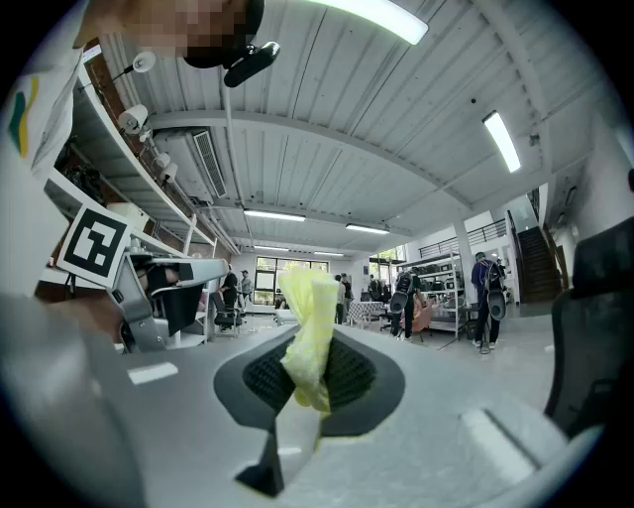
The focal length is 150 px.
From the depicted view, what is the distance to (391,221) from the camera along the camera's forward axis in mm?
3474

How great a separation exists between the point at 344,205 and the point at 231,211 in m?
2.572

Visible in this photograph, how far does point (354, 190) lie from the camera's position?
249.3 cm

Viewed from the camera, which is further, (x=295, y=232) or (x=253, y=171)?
(x=295, y=232)

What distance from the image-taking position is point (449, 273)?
2.535 meters

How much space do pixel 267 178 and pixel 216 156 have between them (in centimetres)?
84.7

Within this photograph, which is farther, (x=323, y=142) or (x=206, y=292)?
(x=206, y=292)

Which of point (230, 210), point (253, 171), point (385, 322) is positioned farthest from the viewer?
point (385, 322)

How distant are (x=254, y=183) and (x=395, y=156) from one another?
221.0 cm

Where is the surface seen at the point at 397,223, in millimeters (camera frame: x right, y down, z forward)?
(2166, -686, 3560)

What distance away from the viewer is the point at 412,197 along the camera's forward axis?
2.502 m

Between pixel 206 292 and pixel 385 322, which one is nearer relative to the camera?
pixel 206 292

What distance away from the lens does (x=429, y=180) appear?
5.970ft

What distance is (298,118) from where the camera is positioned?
1290mm

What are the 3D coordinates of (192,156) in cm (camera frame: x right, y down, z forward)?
(-156.5, -120.7, 141.4)

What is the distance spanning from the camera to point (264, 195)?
2.687 m

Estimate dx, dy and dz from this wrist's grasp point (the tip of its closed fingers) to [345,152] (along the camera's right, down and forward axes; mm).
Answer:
(408, -1324, 1615)

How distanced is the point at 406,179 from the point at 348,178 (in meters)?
0.965

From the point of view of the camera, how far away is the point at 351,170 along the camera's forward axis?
6.634 ft

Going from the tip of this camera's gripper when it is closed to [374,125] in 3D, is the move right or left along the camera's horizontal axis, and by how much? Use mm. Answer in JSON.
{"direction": "right", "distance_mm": 677}

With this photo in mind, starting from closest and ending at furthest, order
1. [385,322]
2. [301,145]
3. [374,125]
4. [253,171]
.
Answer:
[374,125]
[301,145]
[253,171]
[385,322]

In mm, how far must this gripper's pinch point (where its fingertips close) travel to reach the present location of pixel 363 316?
4292

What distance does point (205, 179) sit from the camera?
72.53 inches

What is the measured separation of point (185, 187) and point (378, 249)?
528.4cm

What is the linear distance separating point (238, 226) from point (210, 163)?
8.843 feet

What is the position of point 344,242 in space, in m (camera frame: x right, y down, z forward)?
(1.009, -0.255, 4.980)

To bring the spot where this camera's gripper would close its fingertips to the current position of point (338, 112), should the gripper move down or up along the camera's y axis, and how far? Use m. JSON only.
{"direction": "up", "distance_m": 1.467}
